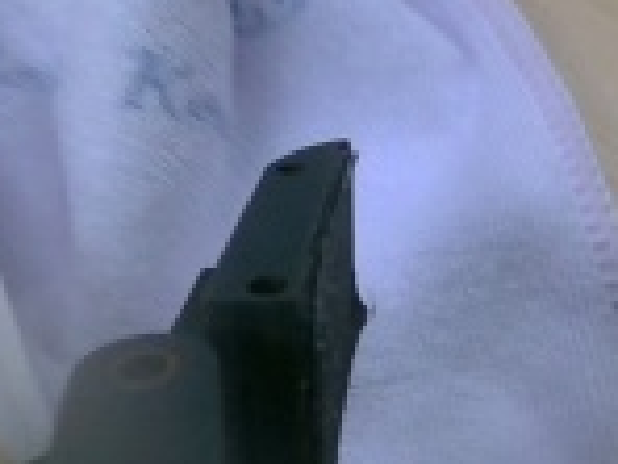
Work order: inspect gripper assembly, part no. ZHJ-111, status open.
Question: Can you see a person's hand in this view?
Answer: No, there's no hand visible.

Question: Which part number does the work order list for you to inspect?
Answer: Part no. ZHJ-111

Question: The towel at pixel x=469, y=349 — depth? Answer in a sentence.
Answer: The towel at pixel x=469, y=349 is at a depth of 12.1 centimetres.

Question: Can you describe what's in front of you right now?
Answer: A dark gripper finger with small round holes reaches up from the bottom of the view. Behind it is a pale, whitish-lavender cloth with faint bluish markings and a stitched edge curving down the right side. A bit of a tan surface shows in the upper right corner, and the image is rather blurry.

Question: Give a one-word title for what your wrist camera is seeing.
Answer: Fabric

